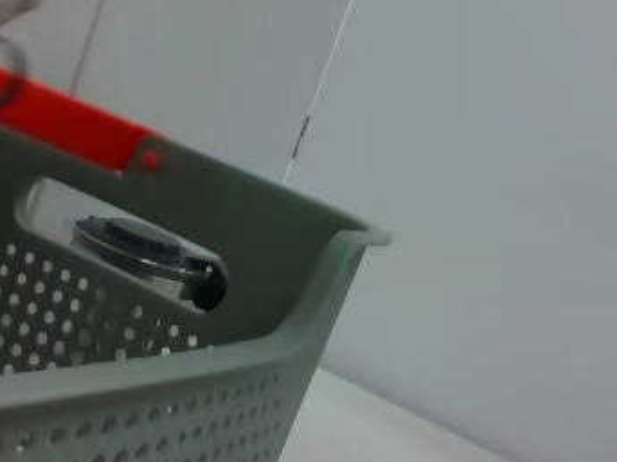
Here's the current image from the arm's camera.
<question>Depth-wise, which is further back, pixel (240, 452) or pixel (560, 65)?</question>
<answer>pixel (560, 65)</answer>
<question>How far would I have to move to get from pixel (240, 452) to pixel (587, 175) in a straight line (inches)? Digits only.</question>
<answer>25.1</answer>
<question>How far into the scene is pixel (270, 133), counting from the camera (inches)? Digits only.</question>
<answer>37.8</answer>
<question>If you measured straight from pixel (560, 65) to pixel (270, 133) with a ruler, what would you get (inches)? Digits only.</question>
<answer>10.0</answer>
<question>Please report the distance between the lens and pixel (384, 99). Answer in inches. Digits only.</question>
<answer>39.4</answer>
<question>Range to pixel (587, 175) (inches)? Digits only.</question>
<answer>36.6</answer>
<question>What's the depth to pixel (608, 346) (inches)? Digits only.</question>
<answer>36.2</answer>
